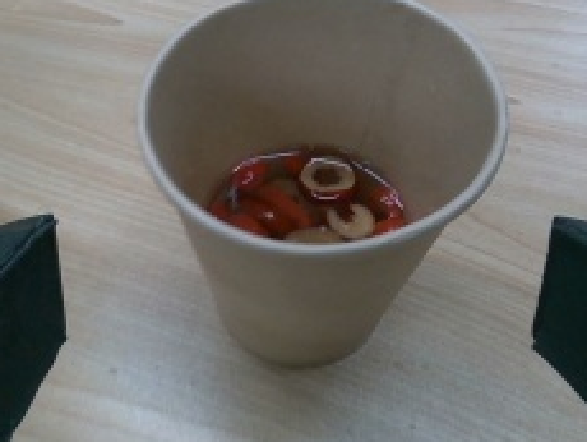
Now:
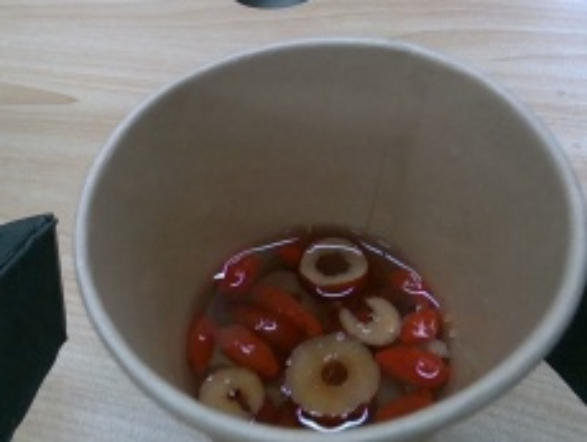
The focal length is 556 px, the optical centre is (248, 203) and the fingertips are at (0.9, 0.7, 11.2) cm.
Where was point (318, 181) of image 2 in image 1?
[322, 105]
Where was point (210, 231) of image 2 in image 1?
[234, 137]
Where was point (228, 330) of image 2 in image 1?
[236, 216]
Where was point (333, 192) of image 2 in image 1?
[333, 116]
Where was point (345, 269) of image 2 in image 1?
[337, 181]
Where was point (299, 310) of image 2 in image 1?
[295, 208]
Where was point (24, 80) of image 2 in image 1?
out of view
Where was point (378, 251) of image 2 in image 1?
[366, 169]
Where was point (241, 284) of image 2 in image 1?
[250, 183]
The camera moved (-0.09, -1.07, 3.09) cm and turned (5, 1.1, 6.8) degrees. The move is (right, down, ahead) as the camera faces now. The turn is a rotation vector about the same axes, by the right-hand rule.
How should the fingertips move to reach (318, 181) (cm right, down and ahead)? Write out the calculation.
In image 1: (322, 105)
Lens distortion: small
Corrected for the turn = (322, 105) rotated by (-5, -1.1, -6.8) degrees = (301, 147)
Shift in y = 147 − 181 = -34 px
Pixels from centre = 147 − 203 = -56 px
Depth = (focal length × move down − pixels from centre × move ahead) ÷ shift = (556 × (-1.07) − (-56) × 3.09) ÷ (-34) = (-594.92 − (-173.04)) ÷ (-34) = -421.88 ÷ (-34) = 12.4 cm
Right of the camera = (x − centre x) × depth ÷ focal length = (318 − 248) × 12.4 ÷ 556 = 1.6 cm
Down from the camera = (y − centre y) × depth ÷ focal length = (181 − 203) × 12.4 ÷ 556 = -0.5 cm
From the fingertips = (right, down, depth) − fingertips = (1.6, -0.5, 12.4) − (0.9, 0.7, 11.2) = (0.7, -1.2, 1.2) cm
Between the fingers? maybe
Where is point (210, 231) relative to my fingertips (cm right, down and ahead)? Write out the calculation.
In image 1: (234, 137)
Lens distortion: small
Corrected for the turn = (234, 137) rotated by (-5, -1.1, -6.8) degrees = (219, 188)
Shift in y = 188 − 231 = -43 px
Pixels from centre = 188 − 203 = -15 px
Depth = (focal length × move down − pixels from centre × move ahead) ÷ shift = (556 × (-1.07) − (-15) × 3.09) ÷ (-43) = (-594.92 − (-46.35)) ÷ (-43) = -548.57 ÷ (-43) = 12.8 cm
Right of the camera = (x − centre x) × depth ÷ focal length = (210 − 248) × 12.8 ÷ 556 = -0.9 cm
Down from the camera = (y − centre y) × depth ÷ focal length = (231 − 203) × 12.8 ÷ 556 = 0.6 cm
From the fingertips = (right, down, depth) − fingertips = (-0.9, 0.6, 12.8) − (0.9, 0.7, 11.2) = (-1.8, -0.1, 1.6) cm
Between the fingers? no
